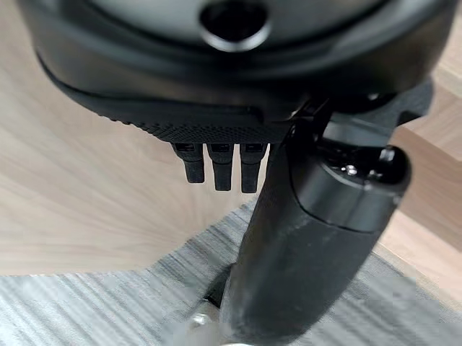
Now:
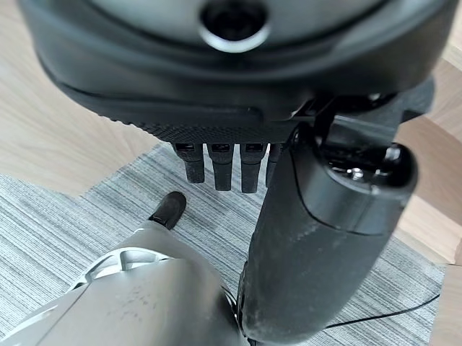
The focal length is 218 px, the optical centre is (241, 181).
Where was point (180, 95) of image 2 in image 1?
on the gripper
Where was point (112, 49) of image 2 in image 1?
on the gripper
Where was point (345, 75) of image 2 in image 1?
on the gripper
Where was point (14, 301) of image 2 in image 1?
out of view
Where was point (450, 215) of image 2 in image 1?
out of view
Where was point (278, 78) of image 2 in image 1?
on the gripper
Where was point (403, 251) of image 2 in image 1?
out of view
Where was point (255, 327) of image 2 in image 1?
on the gripper
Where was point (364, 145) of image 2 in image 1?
on the gripper
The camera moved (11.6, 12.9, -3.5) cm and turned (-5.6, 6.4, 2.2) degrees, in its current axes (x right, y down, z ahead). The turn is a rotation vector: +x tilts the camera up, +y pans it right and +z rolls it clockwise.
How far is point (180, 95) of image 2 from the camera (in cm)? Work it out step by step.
Same point in image 1: it moves with the camera, so can't triangulate
Estimated depth ~ 5.2 cm
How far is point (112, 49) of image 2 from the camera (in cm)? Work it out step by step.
Same point in image 1: it moves with the camera, so can't triangulate
Estimated depth ~ 4.3 cm
